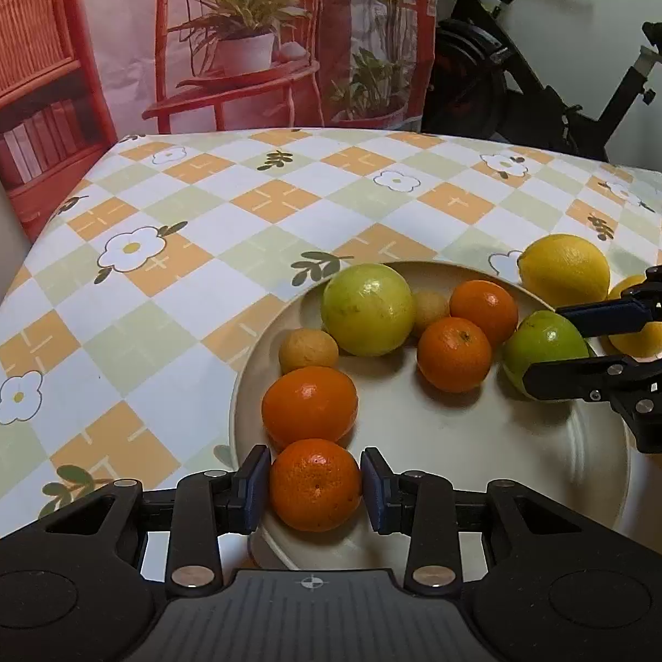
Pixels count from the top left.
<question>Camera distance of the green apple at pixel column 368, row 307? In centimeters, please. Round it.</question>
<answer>19 cm</answer>
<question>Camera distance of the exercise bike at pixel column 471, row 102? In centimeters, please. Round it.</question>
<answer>112 cm</answer>
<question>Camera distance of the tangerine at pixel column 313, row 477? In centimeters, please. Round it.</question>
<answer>14 cm</answer>
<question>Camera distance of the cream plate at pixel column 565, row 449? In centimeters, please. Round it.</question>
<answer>18 cm</answer>
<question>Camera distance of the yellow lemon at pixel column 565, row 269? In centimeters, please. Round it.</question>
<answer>21 cm</answer>
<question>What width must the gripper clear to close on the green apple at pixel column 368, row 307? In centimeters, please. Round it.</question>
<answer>5 cm</answer>
